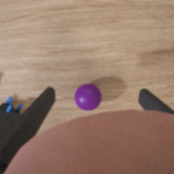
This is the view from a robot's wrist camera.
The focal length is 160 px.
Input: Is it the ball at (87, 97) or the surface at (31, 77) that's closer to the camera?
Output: ball at (87, 97)
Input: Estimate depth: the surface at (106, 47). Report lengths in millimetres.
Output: 228
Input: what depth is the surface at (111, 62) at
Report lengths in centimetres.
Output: 23.4
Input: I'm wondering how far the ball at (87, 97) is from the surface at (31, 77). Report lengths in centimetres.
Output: 9.9
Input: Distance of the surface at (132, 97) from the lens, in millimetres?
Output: 250
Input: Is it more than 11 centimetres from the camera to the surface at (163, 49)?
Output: yes
